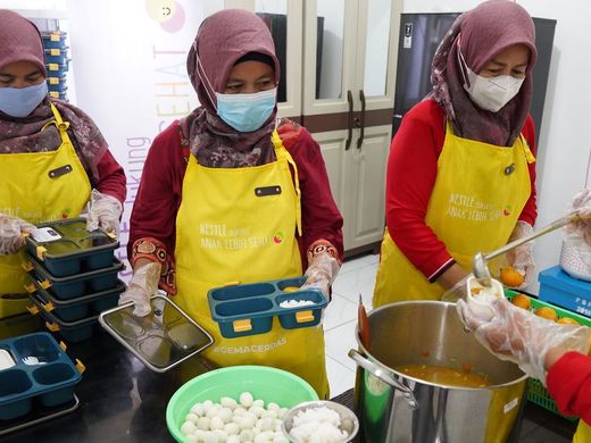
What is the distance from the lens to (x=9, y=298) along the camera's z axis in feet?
5.86

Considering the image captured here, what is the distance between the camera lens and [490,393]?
0.87 m

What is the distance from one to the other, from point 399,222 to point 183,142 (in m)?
0.67

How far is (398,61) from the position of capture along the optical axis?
370 centimetres

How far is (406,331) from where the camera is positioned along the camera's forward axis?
1.27 metres

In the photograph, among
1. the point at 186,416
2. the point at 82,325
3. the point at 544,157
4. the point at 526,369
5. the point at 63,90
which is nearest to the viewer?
the point at 526,369

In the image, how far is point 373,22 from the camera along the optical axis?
12.8 feet

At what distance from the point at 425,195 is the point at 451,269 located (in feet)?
0.78

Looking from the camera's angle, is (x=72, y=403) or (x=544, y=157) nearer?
(x=72, y=403)

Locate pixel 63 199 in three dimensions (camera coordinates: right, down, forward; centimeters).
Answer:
(-75, -7, 183)

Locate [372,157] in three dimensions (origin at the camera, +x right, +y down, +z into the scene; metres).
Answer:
(0.58, -0.48, 4.10)

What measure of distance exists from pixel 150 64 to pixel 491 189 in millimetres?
2021

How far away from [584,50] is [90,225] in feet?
9.57

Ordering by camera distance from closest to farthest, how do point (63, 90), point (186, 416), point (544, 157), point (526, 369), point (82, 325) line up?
1. point (526, 369)
2. point (186, 416)
3. point (82, 325)
4. point (63, 90)
5. point (544, 157)

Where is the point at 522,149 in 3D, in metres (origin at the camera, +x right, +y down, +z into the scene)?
(0.73, -0.23, 1.72)

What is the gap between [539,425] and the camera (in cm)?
117

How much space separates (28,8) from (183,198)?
6.30 ft

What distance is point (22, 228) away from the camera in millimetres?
1548

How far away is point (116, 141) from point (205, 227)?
169 cm

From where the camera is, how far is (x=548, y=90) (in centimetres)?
331

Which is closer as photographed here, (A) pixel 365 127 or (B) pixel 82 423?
(B) pixel 82 423

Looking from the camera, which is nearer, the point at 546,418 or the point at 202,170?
the point at 546,418

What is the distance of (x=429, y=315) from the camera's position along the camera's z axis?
1.26 m
